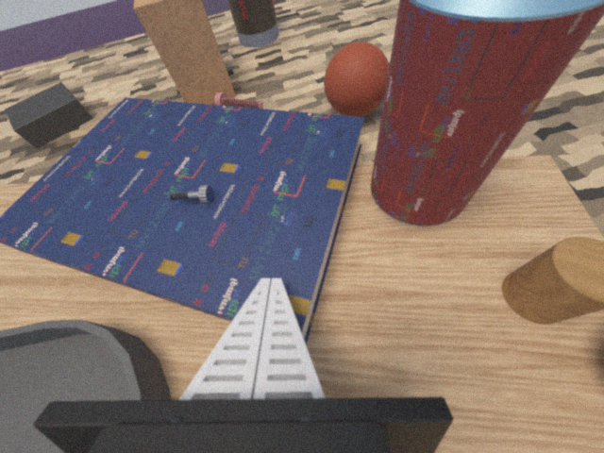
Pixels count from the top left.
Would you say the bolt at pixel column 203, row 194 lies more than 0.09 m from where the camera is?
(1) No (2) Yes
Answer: (2) Yes
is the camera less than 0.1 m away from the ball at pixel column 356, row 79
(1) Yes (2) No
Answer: (2) No
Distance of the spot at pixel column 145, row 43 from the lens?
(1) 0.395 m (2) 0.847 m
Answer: (1) 0.395 m
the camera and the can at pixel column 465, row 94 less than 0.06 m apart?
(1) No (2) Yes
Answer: (1) No
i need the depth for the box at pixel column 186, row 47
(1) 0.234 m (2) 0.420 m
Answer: (1) 0.234 m
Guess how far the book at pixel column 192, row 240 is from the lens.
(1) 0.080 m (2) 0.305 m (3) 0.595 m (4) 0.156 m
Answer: (4) 0.156 m
